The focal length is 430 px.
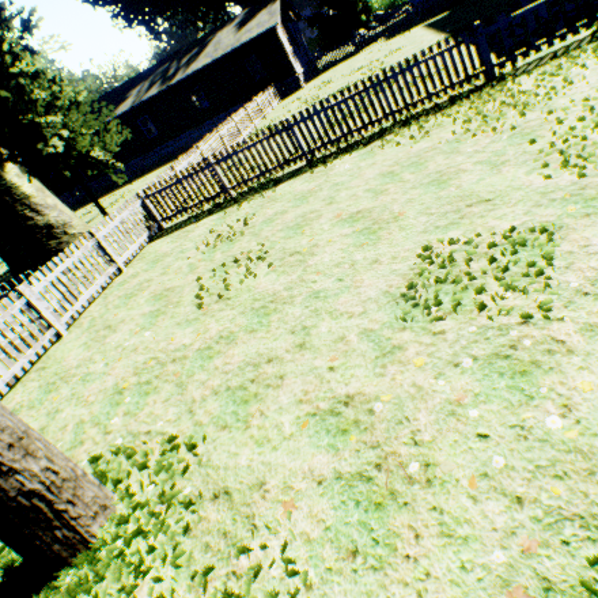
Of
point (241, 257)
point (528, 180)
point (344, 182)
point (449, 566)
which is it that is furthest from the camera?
point (344, 182)

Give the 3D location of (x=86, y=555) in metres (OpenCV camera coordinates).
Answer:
(-1.75, 2.10, 4.00)

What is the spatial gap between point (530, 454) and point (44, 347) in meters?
9.42

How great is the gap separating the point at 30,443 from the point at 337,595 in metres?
2.70

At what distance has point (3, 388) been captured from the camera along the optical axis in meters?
8.08

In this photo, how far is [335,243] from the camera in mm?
6544

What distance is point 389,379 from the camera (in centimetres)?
382

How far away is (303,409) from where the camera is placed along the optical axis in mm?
4074

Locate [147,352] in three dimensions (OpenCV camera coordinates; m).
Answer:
(-2.22, 0.75, 6.72)

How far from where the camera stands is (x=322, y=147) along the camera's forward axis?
11188 millimetres

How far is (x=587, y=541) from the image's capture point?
2268mm

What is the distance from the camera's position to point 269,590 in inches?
117

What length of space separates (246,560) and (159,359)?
11.9 ft

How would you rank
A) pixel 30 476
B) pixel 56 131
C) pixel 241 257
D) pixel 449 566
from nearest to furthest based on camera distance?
pixel 449 566 < pixel 30 476 < pixel 241 257 < pixel 56 131

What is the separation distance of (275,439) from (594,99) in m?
6.67

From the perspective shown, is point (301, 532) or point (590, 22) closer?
point (301, 532)

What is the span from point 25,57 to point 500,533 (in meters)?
16.3

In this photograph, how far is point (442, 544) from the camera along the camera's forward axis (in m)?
2.62

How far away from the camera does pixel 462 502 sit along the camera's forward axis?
274 centimetres

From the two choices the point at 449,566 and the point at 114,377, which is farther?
the point at 114,377

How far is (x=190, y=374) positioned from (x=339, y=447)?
2.63m

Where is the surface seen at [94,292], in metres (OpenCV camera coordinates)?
(-4.68, -0.20, 10.39)
